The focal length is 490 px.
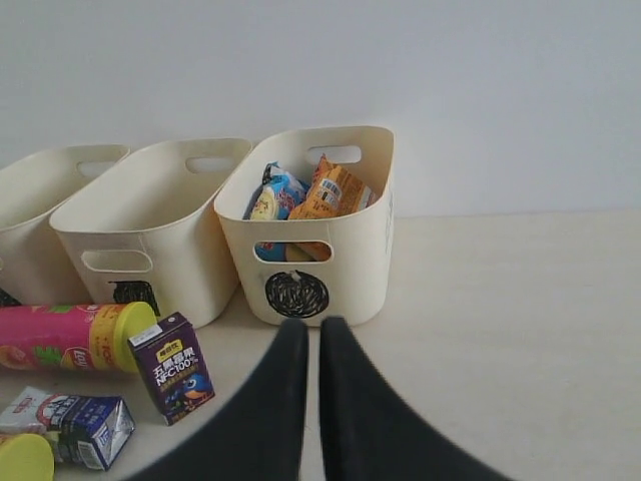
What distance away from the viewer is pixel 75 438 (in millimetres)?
405

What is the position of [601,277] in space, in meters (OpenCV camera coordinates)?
(0.309, 0.064, 0.544)

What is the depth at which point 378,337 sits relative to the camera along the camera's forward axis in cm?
50.9

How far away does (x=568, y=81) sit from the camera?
0.57 m

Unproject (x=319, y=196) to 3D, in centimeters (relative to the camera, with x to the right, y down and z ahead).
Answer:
(0.1, -2.5, 56.3)

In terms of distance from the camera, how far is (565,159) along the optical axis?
2.046 ft

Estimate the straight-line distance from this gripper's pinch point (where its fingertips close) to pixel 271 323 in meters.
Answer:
0.43

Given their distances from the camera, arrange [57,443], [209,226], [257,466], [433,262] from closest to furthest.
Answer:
1. [257,466]
2. [57,443]
3. [209,226]
4. [433,262]

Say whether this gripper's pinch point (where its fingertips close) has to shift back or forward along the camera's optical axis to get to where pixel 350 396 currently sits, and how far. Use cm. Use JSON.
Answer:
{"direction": "back", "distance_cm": 3.9}

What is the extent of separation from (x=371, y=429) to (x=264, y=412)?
16 millimetres

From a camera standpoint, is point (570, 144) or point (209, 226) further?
point (570, 144)

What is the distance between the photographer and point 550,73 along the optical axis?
0.57 metres

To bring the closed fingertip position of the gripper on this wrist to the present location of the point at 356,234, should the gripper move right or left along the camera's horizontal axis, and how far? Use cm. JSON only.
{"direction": "right", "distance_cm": 3.5}

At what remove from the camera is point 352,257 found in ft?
1.55

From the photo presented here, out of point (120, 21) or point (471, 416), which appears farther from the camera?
point (120, 21)

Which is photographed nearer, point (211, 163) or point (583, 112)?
point (583, 112)

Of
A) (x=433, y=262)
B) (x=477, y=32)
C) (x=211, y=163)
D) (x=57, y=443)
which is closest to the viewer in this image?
(x=57, y=443)

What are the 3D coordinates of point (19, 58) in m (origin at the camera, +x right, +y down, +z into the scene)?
(-0.411, -0.220, 0.684)

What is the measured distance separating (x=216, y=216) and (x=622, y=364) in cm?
40.6

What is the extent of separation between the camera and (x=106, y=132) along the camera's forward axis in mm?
722

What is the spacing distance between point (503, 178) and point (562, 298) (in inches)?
7.38

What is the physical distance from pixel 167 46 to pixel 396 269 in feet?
1.33

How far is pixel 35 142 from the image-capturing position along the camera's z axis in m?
0.75

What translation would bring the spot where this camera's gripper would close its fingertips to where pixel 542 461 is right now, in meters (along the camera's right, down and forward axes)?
(0.167, 0.149, 0.251)

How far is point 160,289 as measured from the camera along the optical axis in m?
0.52

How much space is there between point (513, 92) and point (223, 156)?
1.243 ft

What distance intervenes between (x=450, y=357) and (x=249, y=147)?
1.185ft
